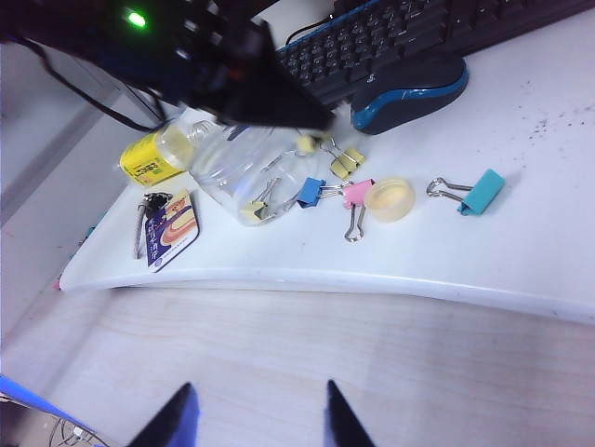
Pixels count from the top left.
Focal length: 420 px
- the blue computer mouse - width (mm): 48
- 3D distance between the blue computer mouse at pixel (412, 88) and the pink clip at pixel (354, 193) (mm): 92
